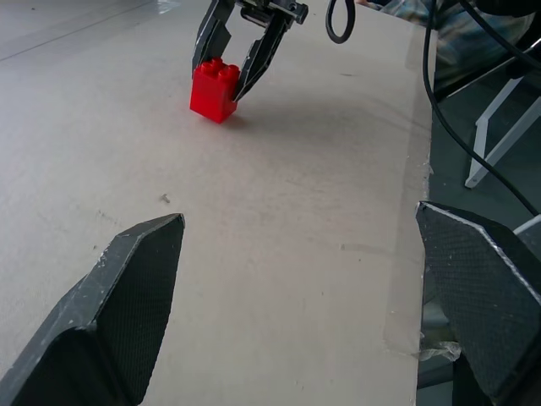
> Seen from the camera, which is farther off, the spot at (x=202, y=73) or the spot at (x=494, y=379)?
The spot at (x=202, y=73) is further away.
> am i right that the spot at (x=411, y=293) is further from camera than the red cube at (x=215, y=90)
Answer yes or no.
No.
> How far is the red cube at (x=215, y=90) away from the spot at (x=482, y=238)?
Straight line: 22.4 cm.
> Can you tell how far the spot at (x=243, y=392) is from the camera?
Maybe 14.6 cm.
